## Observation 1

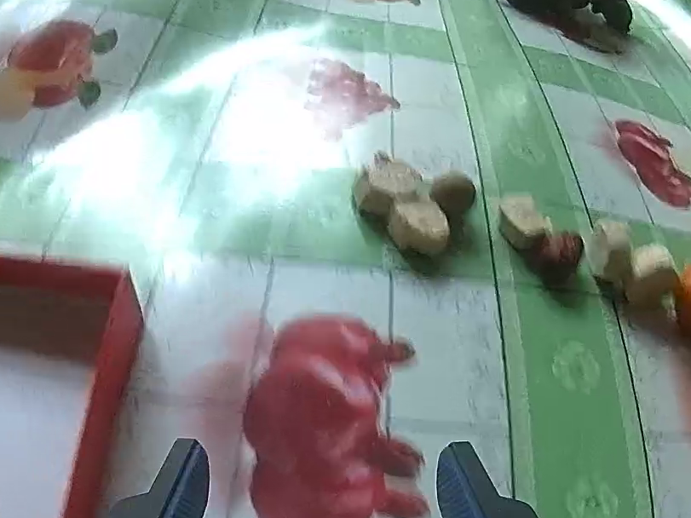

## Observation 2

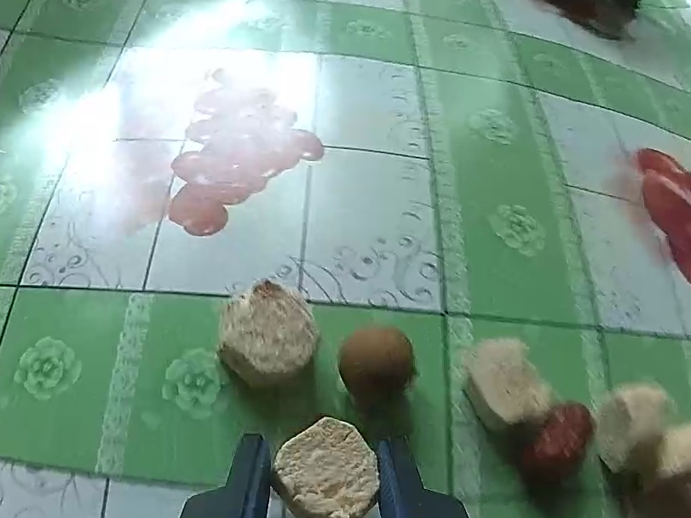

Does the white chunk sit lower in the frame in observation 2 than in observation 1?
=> yes
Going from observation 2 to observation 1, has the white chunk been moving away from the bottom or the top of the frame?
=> the bottom
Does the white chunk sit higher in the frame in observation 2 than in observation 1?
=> no
